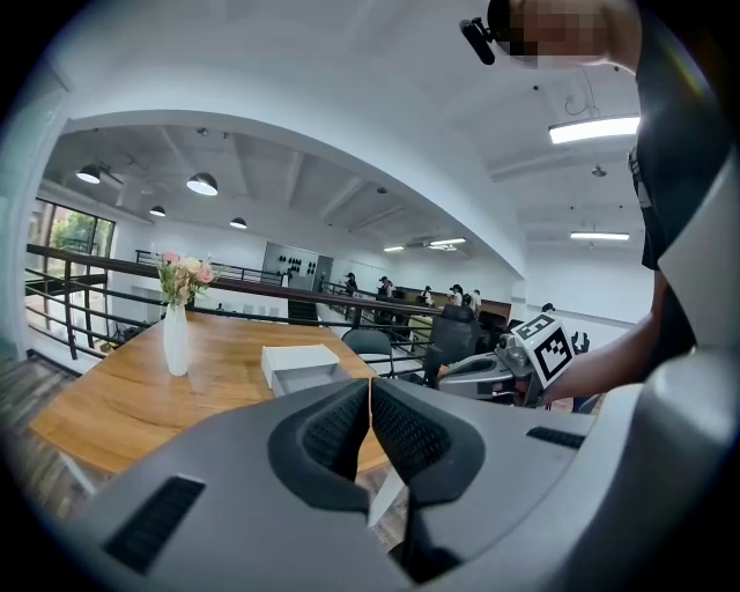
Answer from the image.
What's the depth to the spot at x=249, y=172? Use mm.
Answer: 3844 mm
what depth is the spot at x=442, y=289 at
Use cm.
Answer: 597.8 cm
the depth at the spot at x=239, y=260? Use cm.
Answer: 552.4 cm
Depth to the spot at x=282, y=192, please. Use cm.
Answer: 513.4 cm
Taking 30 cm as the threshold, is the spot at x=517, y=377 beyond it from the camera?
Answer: no
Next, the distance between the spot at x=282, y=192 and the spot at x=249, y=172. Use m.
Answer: 1.385 m
